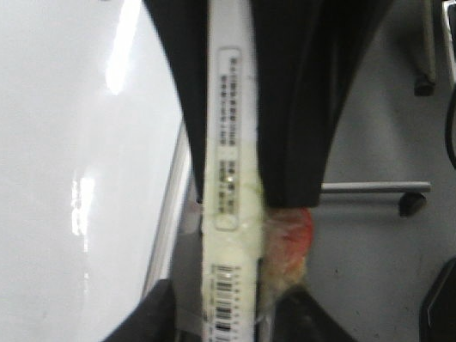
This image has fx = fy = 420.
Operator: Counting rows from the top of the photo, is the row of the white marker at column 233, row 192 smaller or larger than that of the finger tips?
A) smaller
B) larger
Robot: A
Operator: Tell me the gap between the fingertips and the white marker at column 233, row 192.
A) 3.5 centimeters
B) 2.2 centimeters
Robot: A
